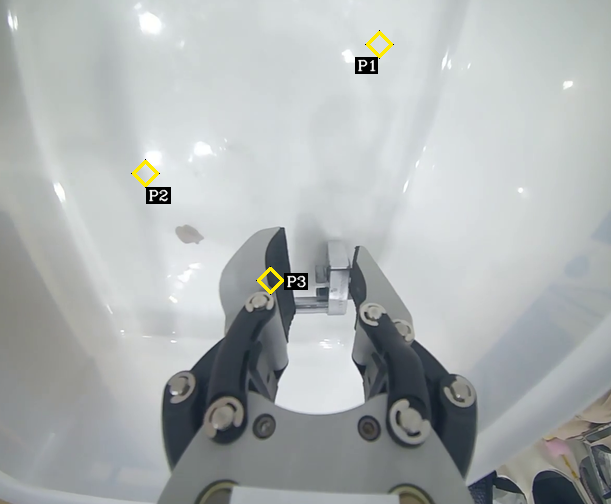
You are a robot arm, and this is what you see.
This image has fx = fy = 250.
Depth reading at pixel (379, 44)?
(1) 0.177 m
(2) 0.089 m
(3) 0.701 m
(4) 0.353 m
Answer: 2
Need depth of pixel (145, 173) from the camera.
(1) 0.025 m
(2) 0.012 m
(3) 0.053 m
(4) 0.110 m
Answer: 4
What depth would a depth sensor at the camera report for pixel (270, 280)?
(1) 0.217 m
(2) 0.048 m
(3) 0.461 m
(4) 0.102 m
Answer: 4
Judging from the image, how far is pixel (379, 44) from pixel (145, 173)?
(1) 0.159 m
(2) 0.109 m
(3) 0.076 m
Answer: 2
